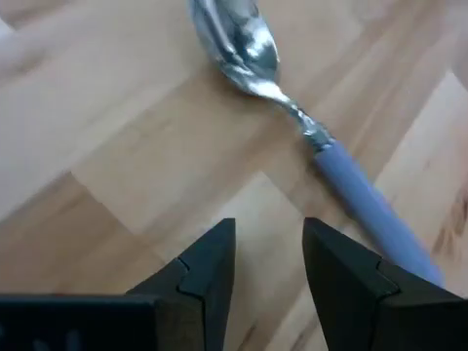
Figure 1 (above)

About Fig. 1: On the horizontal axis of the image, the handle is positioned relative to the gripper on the right.
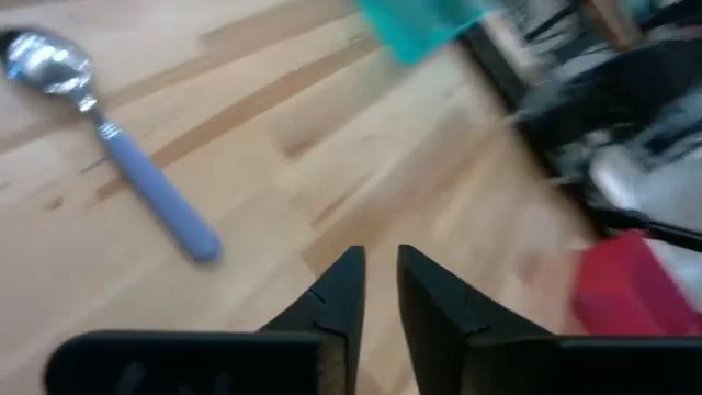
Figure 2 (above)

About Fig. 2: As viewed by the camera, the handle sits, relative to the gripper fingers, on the left.
